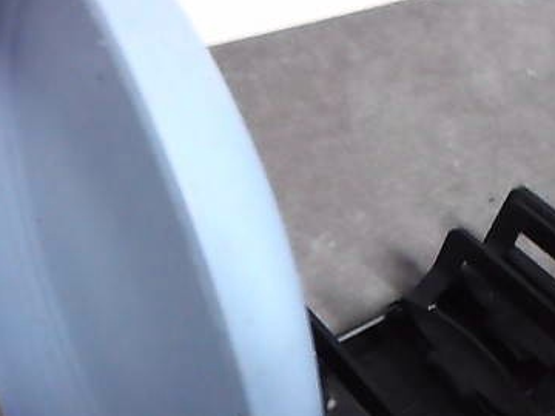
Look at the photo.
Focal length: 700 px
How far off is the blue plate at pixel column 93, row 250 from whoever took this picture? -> 186 millimeters
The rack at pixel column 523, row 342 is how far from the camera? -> 402 millimeters
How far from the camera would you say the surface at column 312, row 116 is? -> 602 millimeters
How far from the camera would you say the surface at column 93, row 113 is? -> 162 millimeters
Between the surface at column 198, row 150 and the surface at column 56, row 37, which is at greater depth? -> The surface at column 56, row 37
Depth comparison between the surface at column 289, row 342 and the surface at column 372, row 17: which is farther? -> The surface at column 372, row 17
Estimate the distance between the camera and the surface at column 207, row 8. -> 645 millimeters
